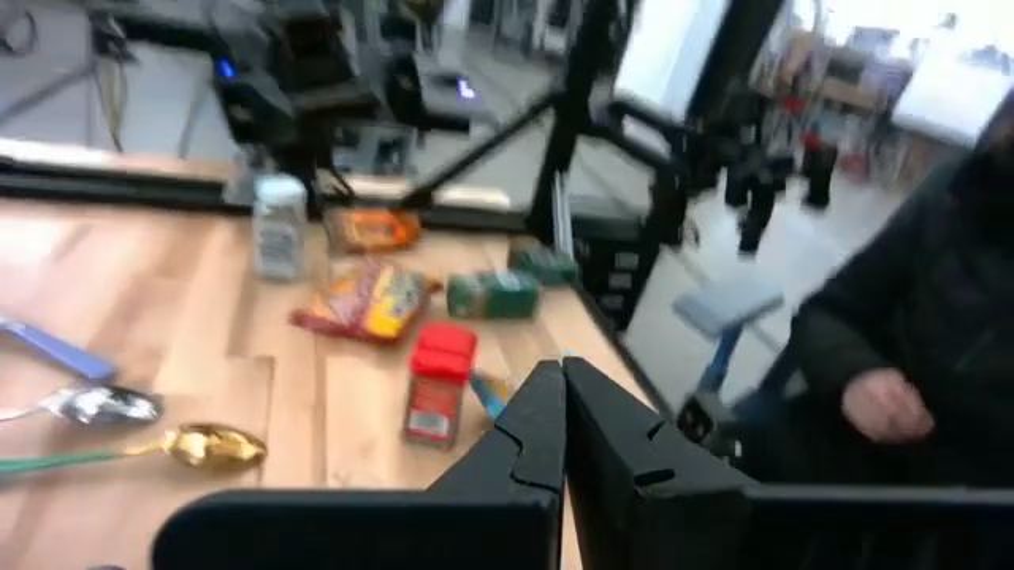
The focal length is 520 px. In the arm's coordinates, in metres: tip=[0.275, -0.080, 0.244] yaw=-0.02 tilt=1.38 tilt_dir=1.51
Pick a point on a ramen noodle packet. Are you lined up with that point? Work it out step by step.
Ramen noodle packet: at (371, 301)
Spot straight below the gripper: below the picture
Offset right in the picture ~ -0.107 m
Offset up in the picture ~ 0.352 m
Picture right, in the arm's axes = (cos(yaw), sin(yaw)) = (cos(-0.02), sin(-0.02)) = (1.000, -0.020)
Picture up, in the arm's axes = (-sin(yaw), cos(yaw)) = (0.020, 1.000)
Move = offset right * picture right + offset up * picture up = -0.107 * (1.000, -0.020) + 0.352 * (0.020, 1.000) = (-0.100, 0.354) m
Target = tip + move = (0.275, -0.080) + (-0.100, 0.354) = (0.175, 0.274) m
Length of the move = sqrt((-0.100)**2 + 0.354**2) = 0.368 m
Lined up (within 0.02 m)? 0.368 >= 0.02, so no
